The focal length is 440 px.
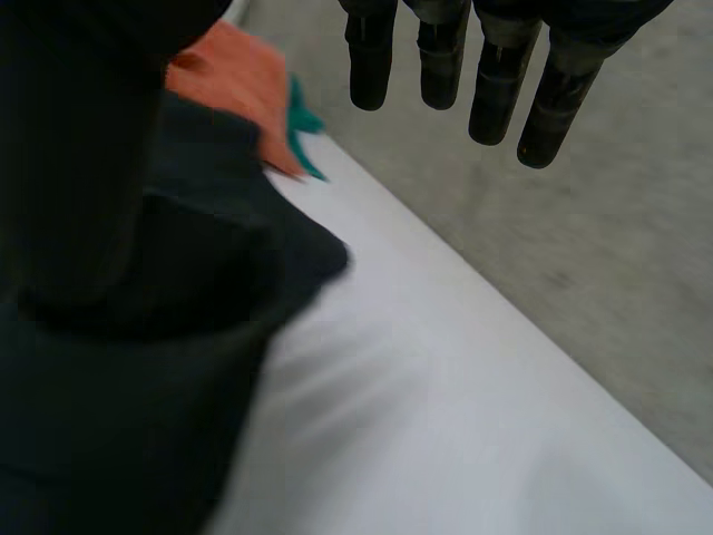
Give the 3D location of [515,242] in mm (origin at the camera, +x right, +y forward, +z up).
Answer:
(236, 638, 31)

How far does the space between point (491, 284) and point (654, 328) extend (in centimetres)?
21.1

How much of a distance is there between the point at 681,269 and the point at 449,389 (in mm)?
368

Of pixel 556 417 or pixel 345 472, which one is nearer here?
pixel 345 472

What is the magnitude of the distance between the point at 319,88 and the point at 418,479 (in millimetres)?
705

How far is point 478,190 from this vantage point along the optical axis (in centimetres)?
66.1

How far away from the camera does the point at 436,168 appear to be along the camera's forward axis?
0.694 m

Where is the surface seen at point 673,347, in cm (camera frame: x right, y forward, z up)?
(40.1, 54.3, -10.4)

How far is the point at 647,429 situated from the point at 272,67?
669 mm

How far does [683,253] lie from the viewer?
1.729ft

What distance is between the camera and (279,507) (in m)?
0.215

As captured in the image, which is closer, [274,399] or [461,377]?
[274,399]

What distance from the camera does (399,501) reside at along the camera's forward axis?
25.7 cm

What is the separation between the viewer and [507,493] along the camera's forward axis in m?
0.313

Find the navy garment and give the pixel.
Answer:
(111, 424)

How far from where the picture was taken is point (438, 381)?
1.226 ft

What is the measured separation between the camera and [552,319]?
0.620 m

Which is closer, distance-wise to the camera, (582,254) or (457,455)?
(457,455)
